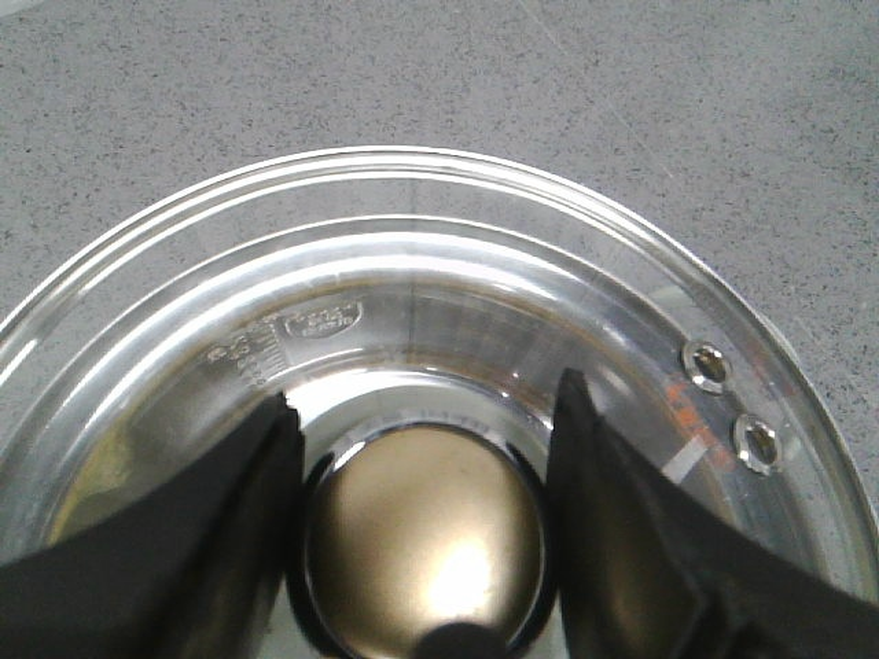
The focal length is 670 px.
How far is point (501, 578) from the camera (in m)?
0.100
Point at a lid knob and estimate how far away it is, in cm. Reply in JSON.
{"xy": [423, 542], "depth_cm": 10.0}
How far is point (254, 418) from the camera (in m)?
0.106
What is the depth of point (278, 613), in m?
0.105
